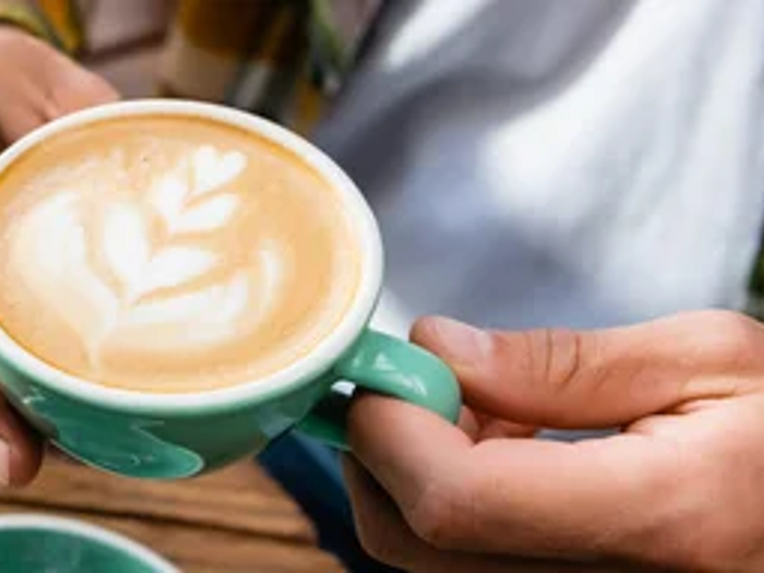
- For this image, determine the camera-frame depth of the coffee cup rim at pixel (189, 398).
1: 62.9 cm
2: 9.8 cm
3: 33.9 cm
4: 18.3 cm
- 1: 62.9 cm
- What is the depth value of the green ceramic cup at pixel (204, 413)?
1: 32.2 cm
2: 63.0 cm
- 2: 63.0 cm
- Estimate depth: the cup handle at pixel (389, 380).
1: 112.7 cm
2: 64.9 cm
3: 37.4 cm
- 2: 64.9 cm
